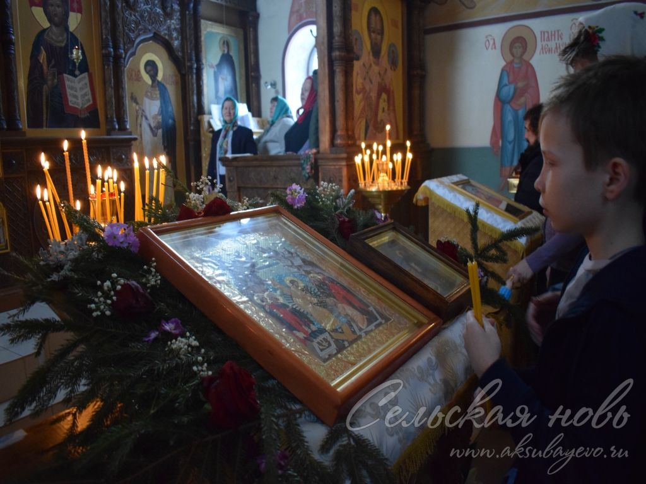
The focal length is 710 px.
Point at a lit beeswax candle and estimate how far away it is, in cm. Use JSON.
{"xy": [86, 160], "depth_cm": 160.0}
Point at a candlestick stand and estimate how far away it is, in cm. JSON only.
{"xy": [383, 197], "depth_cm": 311.0}
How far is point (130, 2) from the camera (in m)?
4.00
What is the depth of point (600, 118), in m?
1.11
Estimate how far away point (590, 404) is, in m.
1.08
